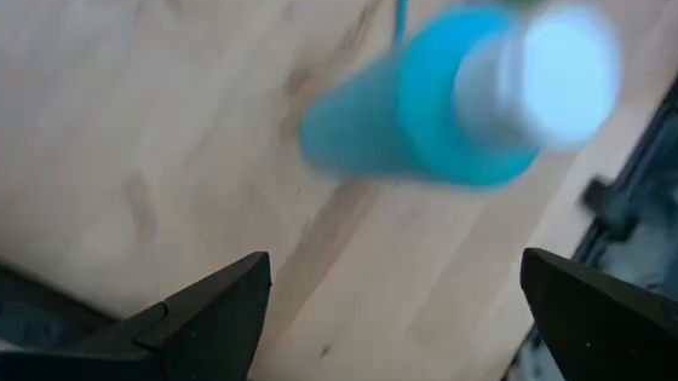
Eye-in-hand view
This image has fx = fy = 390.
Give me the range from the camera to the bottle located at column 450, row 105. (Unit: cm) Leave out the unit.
10.1
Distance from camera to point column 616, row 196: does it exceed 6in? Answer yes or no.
yes
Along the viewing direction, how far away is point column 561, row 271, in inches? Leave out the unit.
3.4
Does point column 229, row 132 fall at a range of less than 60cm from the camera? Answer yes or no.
yes
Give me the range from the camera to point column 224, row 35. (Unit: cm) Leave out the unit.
21.4
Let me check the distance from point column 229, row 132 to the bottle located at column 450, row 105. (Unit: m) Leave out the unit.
0.150
